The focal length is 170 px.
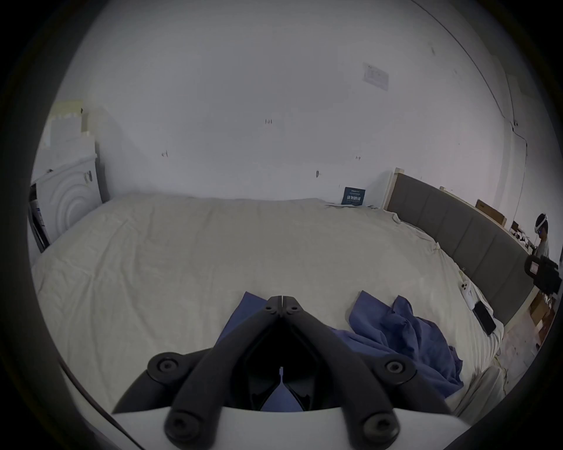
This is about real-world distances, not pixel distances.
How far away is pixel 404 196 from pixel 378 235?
479 millimetres

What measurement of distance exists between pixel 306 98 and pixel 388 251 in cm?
91.8

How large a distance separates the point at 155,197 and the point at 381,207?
1599 millimetres

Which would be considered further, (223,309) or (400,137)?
(400,137)

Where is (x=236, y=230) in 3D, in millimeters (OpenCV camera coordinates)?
(-173, 19, 618)

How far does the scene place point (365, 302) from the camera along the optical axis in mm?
366

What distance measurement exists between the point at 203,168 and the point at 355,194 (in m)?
1.04

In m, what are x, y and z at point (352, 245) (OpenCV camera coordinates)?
(0.275, 0.079, 0.610)

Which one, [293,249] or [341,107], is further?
[341,107]

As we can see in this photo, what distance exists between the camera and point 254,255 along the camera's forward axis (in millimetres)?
503

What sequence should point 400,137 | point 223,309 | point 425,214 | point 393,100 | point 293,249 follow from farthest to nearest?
point 400,137 → point 393,100 → point 425,214 → point 293,249 → point 223,309

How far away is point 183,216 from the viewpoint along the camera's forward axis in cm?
66.4

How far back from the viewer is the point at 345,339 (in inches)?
10.55

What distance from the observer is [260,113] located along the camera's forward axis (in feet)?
2.62

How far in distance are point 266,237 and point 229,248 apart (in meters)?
0.15

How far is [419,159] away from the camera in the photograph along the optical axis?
1.03 m

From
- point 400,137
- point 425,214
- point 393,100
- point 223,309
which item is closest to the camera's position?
point 223,309

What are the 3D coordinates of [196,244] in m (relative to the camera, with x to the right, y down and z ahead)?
(-0.282, 0.064, 0.505)

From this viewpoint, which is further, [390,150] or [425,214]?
[390,150]

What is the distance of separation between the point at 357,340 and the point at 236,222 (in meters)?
0.59

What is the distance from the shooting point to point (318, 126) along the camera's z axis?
871 mm

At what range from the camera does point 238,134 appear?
84.2 centimetres

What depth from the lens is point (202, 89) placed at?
2.199 feet
